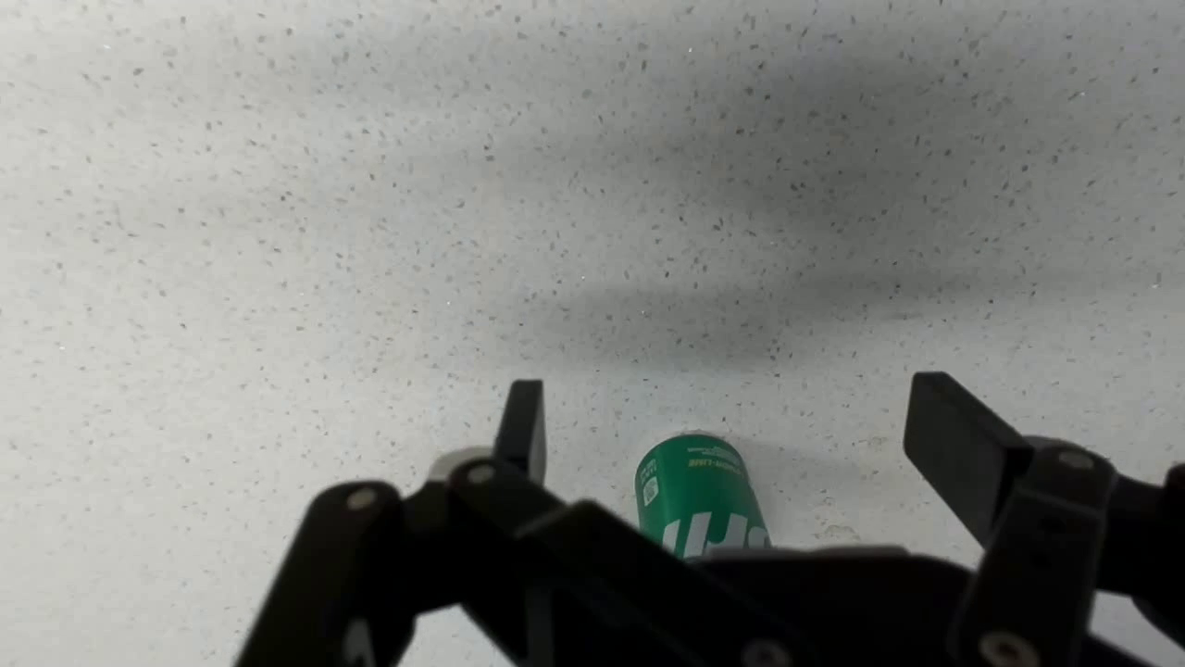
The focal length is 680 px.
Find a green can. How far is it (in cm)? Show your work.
Location: (697, 501)
Endpoints: (637, 503), (750, 486)
Span in the image = √((750 - 637)² + (503 - 486)²) = 114 px
Physical span ≈ 5.3 cm
Depth = focal length × physical span / span in the image = 680 × 5.3 / 114 = 31.6 cm
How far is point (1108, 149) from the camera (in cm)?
27.8
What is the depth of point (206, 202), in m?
0.28
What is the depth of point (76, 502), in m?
0.35
